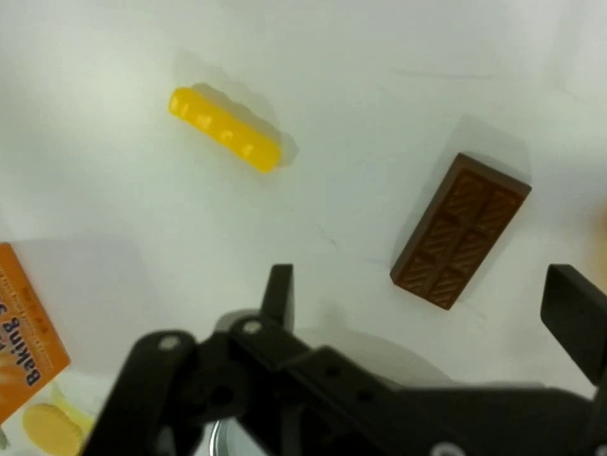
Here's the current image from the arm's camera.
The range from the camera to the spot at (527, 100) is 18 cm.
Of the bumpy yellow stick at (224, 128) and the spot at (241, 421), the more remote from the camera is the bumpy yellow stick at (224, 128).
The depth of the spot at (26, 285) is 29 cm.
